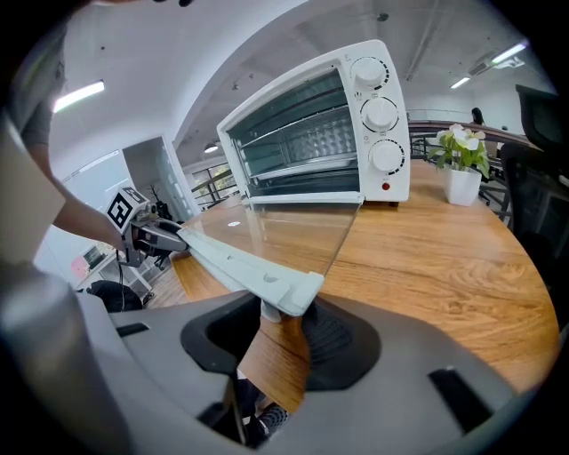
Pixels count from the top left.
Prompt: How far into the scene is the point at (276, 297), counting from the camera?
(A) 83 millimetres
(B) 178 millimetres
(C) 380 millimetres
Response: (A)

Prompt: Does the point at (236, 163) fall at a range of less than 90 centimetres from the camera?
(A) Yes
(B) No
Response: (A)

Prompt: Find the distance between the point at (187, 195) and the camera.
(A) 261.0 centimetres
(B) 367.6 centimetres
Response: (A)

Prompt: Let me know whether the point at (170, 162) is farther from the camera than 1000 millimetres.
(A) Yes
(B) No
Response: (A)

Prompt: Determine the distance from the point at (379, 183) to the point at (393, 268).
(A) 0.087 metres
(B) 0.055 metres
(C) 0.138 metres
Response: (C)

